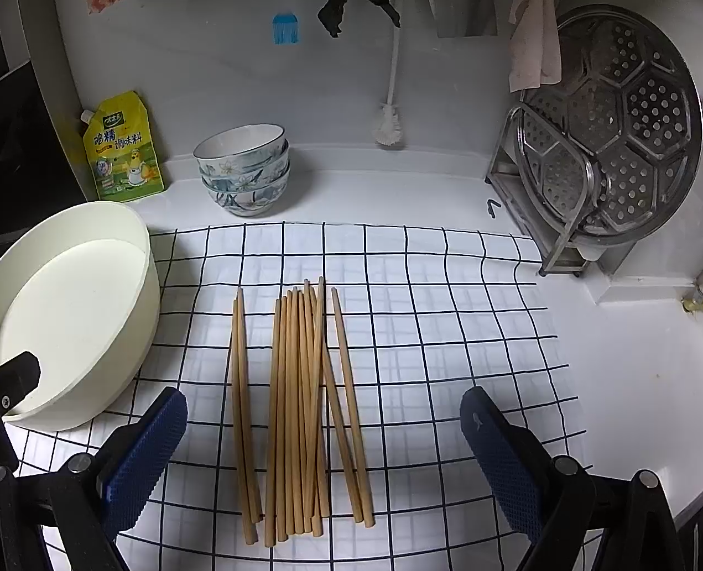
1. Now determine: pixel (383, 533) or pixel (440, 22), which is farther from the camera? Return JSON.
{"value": "pixel (440, 22)"}
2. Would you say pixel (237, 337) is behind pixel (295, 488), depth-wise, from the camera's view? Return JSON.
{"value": true}
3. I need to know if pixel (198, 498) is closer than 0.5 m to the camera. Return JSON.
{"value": true}
